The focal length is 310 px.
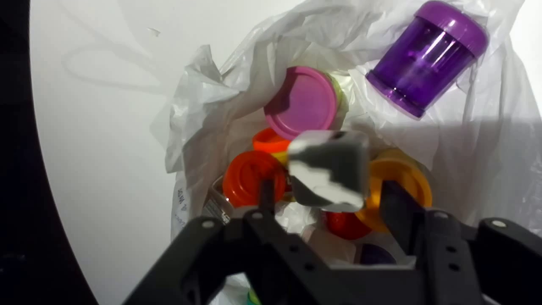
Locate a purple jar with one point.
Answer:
[427,59]

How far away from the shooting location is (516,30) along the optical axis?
0.637 ft

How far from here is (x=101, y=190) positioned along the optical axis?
0.406 metres

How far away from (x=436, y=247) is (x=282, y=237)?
0.048 m

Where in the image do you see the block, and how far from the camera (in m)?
[330, 169], 0.166 m

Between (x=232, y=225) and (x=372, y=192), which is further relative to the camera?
(x=372, y=192)

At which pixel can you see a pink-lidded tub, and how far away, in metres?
(302, 104), 0.207 metres

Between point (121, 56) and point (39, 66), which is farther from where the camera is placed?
point (39, 66)

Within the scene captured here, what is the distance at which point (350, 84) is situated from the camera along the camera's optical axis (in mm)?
234

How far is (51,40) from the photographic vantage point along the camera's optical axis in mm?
362

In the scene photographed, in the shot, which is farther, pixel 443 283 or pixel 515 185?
pixel 515 185

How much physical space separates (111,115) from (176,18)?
14.6cm

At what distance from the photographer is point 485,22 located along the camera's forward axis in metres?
0.195

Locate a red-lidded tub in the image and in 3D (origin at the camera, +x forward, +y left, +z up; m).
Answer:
(250, 178), at (0.210, 0.015, -0.016)

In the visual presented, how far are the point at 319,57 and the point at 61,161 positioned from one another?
0.396 metres

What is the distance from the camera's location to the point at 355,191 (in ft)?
0.543

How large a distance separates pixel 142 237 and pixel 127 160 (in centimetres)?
10.5

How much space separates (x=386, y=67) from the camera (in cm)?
19.5

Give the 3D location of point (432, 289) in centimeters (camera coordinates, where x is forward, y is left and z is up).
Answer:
(7.8, -4.0, -3.4)

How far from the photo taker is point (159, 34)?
30.0 cm

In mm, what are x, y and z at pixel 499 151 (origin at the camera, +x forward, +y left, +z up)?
(214, -156, 2)
